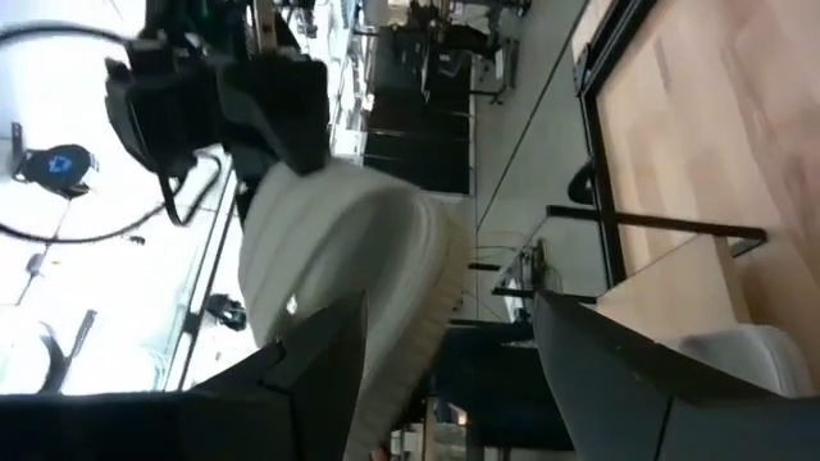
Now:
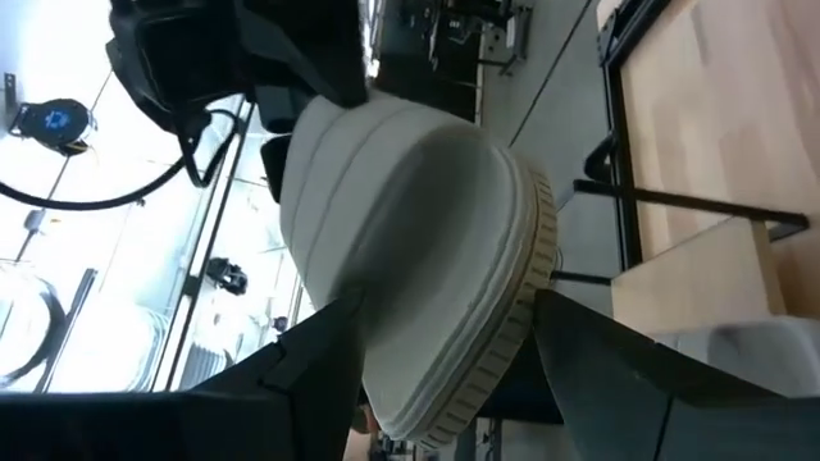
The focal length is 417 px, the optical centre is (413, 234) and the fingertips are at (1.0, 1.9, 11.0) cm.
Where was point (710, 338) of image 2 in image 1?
[683, 348]
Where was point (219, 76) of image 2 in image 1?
[200, 132]
